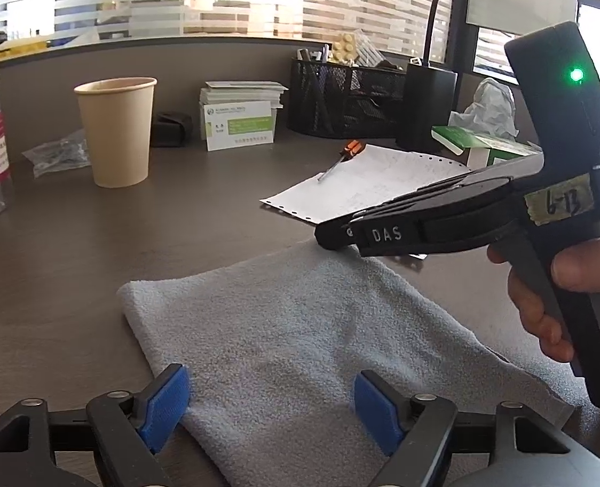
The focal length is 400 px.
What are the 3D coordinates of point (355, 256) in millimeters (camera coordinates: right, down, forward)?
(37, 8, 263)

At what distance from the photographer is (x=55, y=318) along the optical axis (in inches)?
7.38

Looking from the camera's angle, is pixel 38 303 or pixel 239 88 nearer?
pixel 38 303

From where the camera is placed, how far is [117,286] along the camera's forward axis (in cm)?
21.9

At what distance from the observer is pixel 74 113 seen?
16.81 inches

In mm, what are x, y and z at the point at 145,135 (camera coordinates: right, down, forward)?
(-140, -102, 340)

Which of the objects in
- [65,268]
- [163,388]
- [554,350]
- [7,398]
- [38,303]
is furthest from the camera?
[65,268]

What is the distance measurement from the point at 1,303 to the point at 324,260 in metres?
0.207

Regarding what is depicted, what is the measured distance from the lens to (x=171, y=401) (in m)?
0.118

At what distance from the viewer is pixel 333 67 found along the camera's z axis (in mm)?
512

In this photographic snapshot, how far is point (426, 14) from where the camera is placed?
2.177ft

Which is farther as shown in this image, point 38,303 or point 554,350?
point 38,303

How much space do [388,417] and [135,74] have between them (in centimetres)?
49.7

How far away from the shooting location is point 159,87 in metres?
0.476

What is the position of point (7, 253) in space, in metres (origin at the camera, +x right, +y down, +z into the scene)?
(-0.212, 0.001, 0.236)

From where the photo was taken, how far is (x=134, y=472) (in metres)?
0.060

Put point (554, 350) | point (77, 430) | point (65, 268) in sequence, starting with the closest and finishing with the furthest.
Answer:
point (77, 430) → point (554, 350) → point (65, 268)

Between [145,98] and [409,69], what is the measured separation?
1.163 feet

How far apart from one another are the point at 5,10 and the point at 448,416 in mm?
562

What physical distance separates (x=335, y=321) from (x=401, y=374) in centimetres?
4.8

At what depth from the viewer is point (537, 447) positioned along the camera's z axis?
0.239 ft

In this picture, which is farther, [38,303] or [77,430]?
[38,303]

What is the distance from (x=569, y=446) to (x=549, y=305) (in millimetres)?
122
